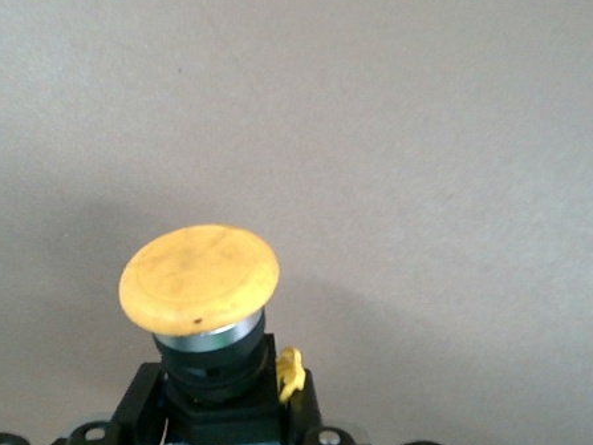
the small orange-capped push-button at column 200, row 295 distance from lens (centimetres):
11.2
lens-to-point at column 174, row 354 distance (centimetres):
12.0
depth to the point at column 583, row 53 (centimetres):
22.5
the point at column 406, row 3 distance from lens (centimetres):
22.2
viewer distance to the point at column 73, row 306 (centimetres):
21.7
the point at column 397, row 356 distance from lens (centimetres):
22.3
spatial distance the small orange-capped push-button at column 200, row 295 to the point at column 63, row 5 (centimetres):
17.2
